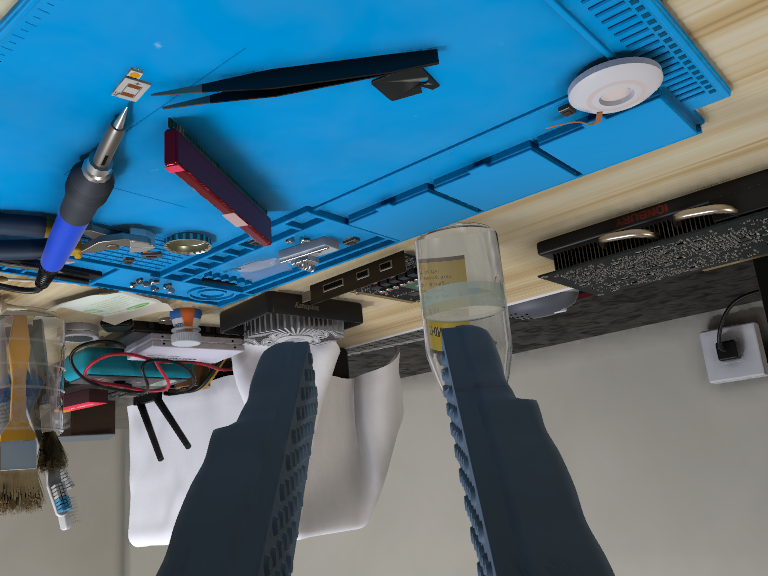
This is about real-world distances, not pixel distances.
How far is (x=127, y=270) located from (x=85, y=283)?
41 mm

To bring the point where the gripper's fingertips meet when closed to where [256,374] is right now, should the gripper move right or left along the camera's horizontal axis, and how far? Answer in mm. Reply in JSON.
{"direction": "left", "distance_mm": 25}

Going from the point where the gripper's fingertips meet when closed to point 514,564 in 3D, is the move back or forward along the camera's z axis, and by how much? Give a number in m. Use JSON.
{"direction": "back", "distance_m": 0.078}

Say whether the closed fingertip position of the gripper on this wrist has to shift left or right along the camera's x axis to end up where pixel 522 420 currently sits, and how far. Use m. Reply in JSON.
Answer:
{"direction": "right", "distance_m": 0.025}

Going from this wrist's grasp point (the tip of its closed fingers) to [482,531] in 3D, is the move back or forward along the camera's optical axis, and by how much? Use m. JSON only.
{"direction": "back", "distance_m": 0.067}

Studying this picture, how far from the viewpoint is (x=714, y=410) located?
1.15 metres

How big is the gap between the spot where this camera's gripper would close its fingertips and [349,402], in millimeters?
727

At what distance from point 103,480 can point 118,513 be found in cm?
11.6

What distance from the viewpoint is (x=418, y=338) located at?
1.06m

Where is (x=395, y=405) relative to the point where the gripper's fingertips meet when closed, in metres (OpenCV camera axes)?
(0.016, 0.127, 0.718)

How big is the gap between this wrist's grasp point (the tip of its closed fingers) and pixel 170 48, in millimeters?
181

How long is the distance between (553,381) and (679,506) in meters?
0.30

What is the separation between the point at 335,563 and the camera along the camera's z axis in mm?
1647

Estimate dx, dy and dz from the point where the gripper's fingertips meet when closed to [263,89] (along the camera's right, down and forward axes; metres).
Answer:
(-0.049, -0.102, 0.133)

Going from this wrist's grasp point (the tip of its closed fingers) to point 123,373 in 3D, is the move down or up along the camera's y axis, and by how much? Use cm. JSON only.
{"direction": "down", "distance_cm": 7.1}

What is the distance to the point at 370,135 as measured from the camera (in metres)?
0.37

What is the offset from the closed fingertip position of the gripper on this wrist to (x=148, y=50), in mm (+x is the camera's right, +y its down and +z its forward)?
(-91, -112, 114)

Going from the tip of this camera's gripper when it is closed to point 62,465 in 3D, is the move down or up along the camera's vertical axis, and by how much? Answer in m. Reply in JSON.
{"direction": "down", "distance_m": 0.132}

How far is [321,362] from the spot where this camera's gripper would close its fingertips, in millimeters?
594

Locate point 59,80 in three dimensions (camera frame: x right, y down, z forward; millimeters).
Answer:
(-134, -86, 296)
